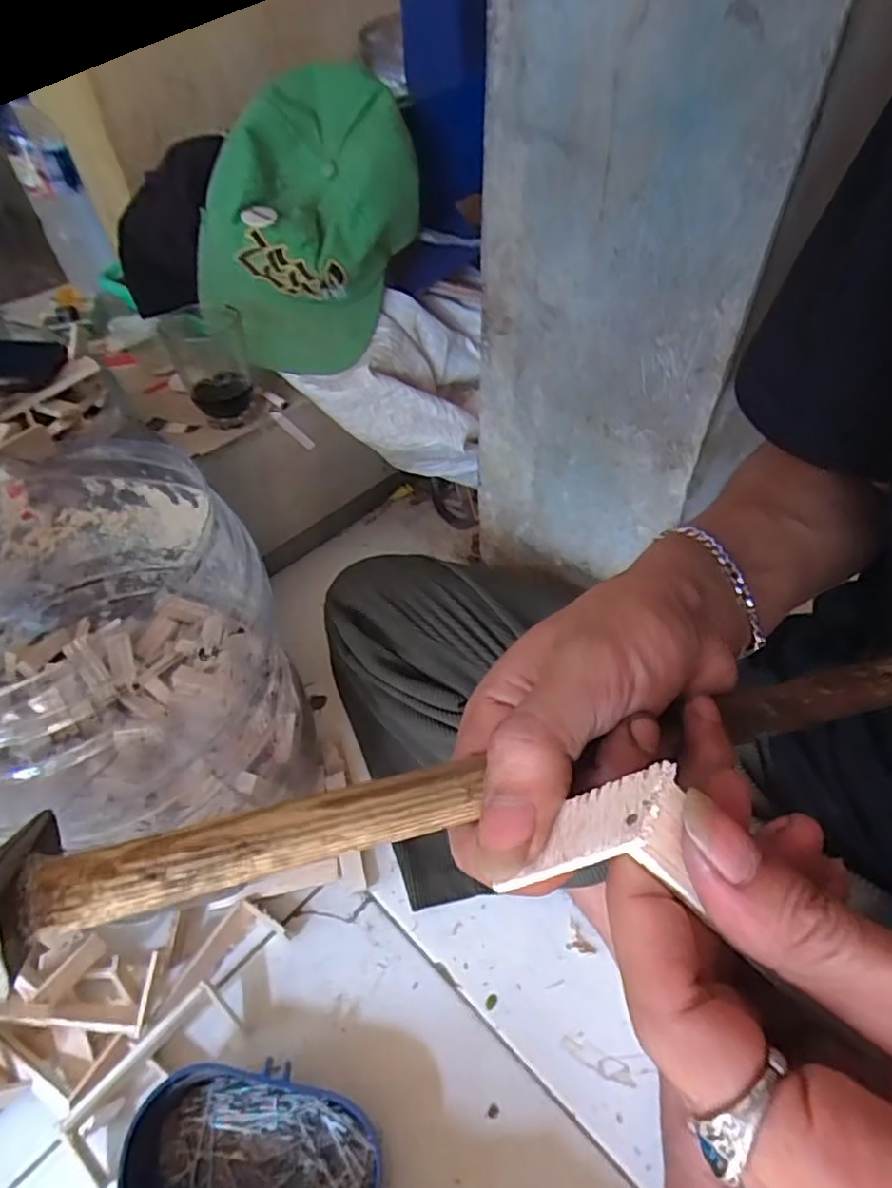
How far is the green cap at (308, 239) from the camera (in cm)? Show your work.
Edge pixels: (316, 62), (316, 375)
True size ≈ 29.3 cm
Apparent size = 375 − 62 = 313 px
Focal length ≈ 630 px
Depth = focal length × true size ÷ apparent size = 630 × 29.3 ÷ 313 = 59.0 cm
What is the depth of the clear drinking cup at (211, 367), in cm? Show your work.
Edge pixels: (187, 308), (243, 425)
True size ≈ 12.5 cm
Apparent size = √((243 − 187)² + (425 − 308)²) = 130 px
Depth = focal length × true size ÷ apparent size = 630 × 12.5 ÷ 130 = 60.6 cm
